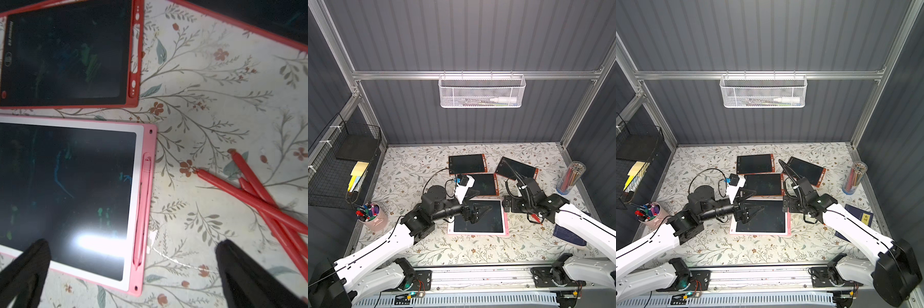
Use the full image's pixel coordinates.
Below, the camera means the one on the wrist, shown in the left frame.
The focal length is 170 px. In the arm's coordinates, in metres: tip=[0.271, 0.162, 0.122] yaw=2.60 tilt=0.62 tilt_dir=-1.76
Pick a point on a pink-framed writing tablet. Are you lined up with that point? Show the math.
Pink-framed writing tablet: pixel (56, 187)
Where the gripper would land, going straight down: (160, 209)
Offset right in the picture ≈ -0.137 m
Offset up in the picture ≈ 0.022 m
Picture right, in the arm's axes = (cos(yaw), sin(yaw)) = (cos(2.60), sin(2.60)) = (-0.857, 0.516)
Picture up, in the arm's axes = (-sin(yaw), cos(yaw)) = (-0.516, -0.857)
Move = offset right × picture right + offset up × picture up = -0.137 × (-0.857, 0.516) + 0.022 × (-0.516, -0.857) = (0.106, -0.090) m
Target = tip + move = (0.271, 0.162) + (0.106, -0.090) = (0.377, 0.072) m
Length of the move = √(0.106² + (-0.090)²) = 0.139 m
Lined up (within 0.02 m)? 0.139 ≥ 0.02, so no
